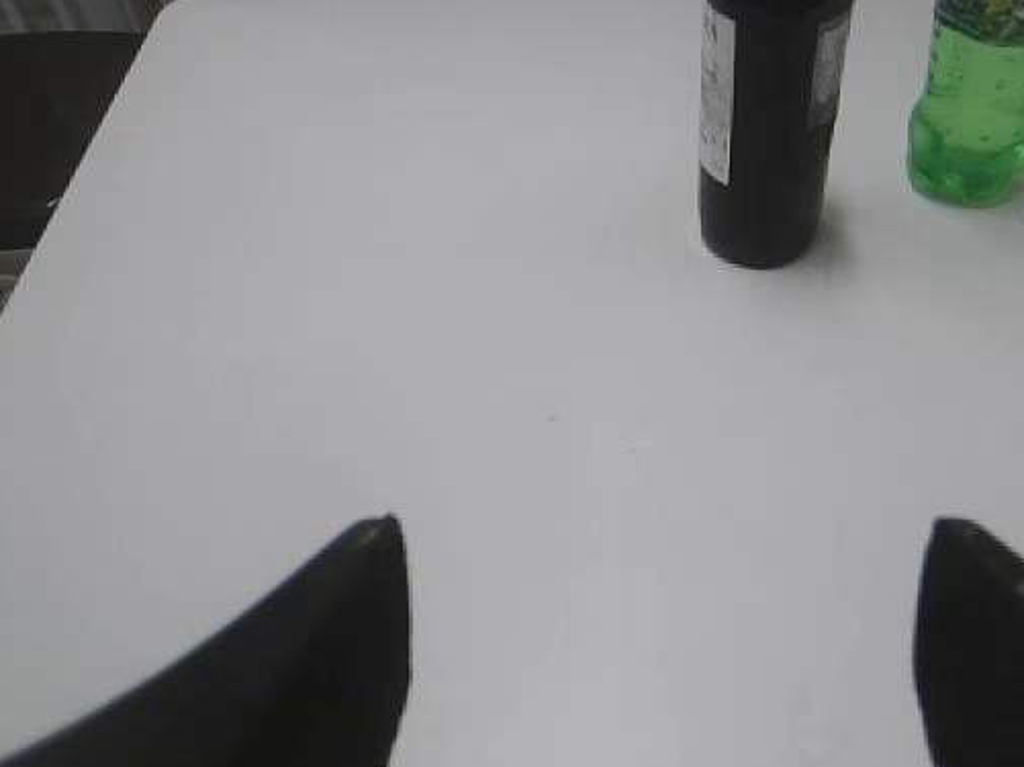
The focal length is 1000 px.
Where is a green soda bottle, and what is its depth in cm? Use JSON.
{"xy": [994, 39], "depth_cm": 43.7}
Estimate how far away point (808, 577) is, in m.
0.36
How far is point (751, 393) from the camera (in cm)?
41.8
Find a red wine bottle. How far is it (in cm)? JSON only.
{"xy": [775, 70], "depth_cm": 39.0}
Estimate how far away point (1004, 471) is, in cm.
39.1
